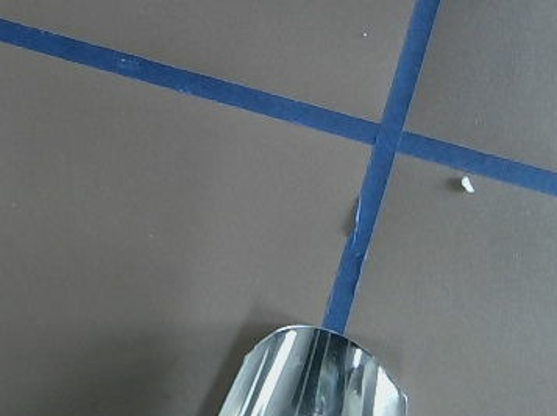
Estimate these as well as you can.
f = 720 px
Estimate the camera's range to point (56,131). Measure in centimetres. 31.8 centimetres
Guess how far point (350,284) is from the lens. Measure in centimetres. 33.1 centimetres
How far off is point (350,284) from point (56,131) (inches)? 5.9 inches
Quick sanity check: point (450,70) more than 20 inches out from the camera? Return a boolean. False
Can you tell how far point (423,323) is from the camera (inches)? 13.2 inches
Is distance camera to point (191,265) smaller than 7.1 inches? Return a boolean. False
